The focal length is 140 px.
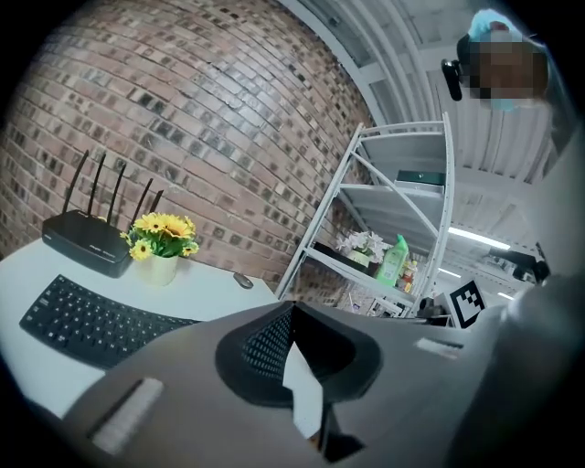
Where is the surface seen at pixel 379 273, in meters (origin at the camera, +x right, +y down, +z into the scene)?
(0.381, 0.174, 0.515)

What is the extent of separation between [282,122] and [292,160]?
19.1 cm

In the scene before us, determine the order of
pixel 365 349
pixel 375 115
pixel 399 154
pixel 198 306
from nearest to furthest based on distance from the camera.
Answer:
pixel 365 349
pixel 198 306
pixel 399 154
pixel 375 115

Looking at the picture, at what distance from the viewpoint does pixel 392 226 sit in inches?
33.46

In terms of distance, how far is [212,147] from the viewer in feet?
1.381

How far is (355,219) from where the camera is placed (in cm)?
108.3

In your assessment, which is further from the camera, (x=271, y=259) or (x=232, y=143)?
(x=271, y=259)

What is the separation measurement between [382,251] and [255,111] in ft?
2.696

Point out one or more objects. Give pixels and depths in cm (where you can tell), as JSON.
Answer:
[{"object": "mouse", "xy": [242, 280], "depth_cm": 53.6}, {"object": "keyboard", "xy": [91, 319]}]

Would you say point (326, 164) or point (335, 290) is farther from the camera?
point (335, 290)

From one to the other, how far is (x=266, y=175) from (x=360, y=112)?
1.027m

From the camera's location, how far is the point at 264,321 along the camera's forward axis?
0.220 feet

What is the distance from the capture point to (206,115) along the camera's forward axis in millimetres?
366

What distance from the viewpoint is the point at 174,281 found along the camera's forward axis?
31.0 centimetres

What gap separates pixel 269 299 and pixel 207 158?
1.956ft

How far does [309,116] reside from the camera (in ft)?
1.990

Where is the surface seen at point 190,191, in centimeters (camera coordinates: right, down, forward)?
(-35.9, -15.0, 42.1)

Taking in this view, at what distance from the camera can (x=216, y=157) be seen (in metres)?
0.439
